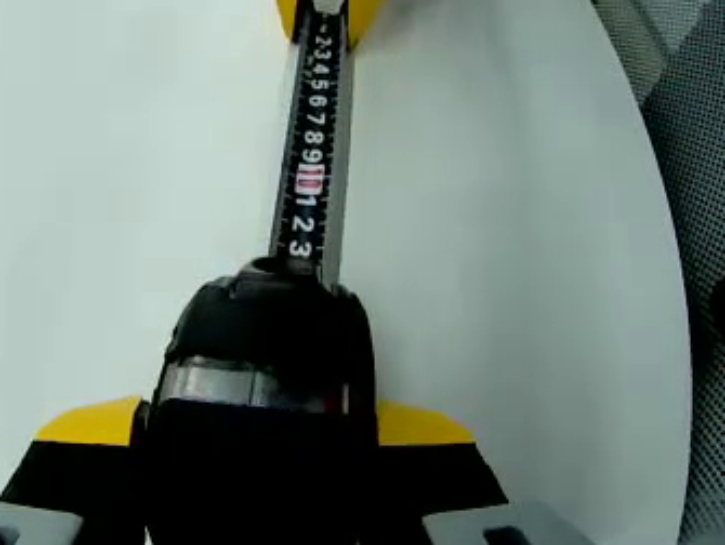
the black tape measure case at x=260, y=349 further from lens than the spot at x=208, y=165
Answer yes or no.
no
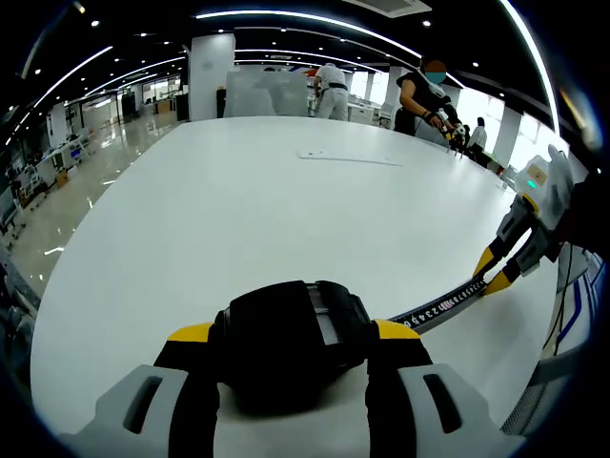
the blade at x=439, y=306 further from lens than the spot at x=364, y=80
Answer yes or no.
no
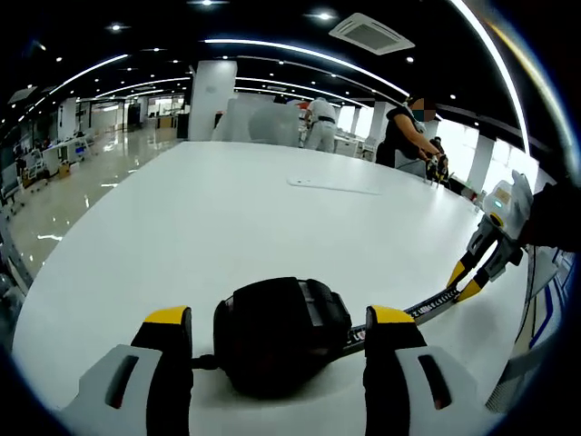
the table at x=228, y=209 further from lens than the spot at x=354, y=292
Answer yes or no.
yes
